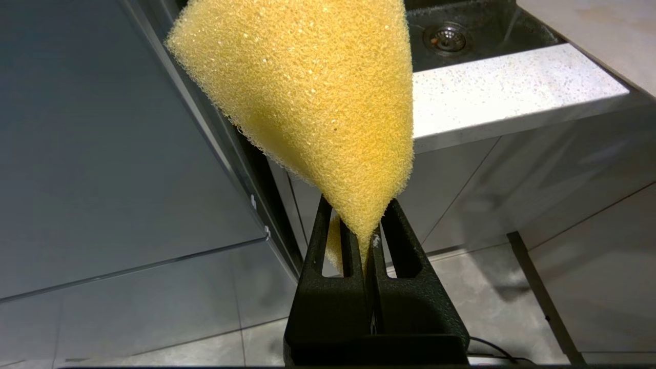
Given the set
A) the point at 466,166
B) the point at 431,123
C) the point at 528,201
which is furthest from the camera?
the point at 528,201

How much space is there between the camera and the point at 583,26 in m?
0.49

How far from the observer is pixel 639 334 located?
29.33 inches

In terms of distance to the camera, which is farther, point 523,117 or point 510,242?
point 510,242

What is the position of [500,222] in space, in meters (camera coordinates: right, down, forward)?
(0.468, 0.093, 0.900)

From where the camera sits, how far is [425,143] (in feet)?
1.34

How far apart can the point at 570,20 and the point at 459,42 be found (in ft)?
0.93

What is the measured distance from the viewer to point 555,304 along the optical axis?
0.99 m

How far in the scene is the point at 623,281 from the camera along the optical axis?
736 millimetres

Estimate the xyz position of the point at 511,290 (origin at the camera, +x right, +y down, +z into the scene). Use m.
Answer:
(0.615, 0.343, 1.110)

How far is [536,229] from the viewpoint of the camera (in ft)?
3.22

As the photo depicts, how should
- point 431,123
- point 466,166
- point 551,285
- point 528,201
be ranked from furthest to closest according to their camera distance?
point 551,285
point 528,201
point 466,166
point 431,123

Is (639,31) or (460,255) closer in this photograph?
(639,31)

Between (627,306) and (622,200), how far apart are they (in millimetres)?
263

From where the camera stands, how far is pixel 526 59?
1.464ft

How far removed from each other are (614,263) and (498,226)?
26.0cm

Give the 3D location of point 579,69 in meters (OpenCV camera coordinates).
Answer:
(0.334, -0.159, 0.438)

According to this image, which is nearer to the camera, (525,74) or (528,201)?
(525,74)

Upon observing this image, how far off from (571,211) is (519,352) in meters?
0.50

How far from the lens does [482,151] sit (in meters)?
0.48

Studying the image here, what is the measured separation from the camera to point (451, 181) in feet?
1.82

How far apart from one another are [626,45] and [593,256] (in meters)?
0.54

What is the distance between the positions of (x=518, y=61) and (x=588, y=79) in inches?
3.52
